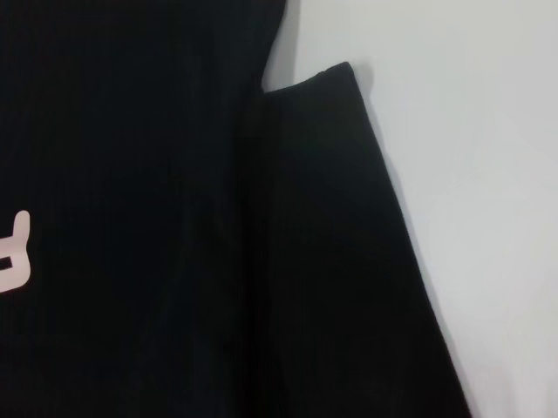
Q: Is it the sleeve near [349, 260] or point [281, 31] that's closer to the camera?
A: the sleeve near [349, 260]
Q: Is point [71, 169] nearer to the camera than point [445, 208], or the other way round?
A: point [445, 208]
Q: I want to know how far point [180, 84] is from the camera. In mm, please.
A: 295 mm
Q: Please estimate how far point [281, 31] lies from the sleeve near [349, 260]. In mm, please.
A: 131 mm
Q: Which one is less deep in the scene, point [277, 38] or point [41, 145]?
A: point [277, 38]
